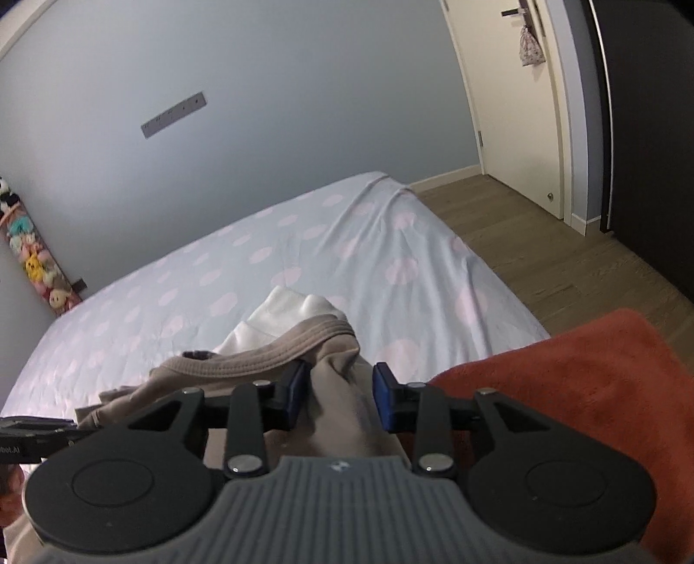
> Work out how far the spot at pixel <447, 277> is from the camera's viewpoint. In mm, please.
Approximately 568 mm.
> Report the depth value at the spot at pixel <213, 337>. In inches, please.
Approximately 26.1 in.
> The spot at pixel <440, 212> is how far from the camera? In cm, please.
Close to 175.3 cm.
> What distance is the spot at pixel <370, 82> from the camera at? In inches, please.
It's roughly 61.4 in from the lens.
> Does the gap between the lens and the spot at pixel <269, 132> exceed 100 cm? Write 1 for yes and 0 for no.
1
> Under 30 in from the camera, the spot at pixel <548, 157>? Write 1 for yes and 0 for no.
0
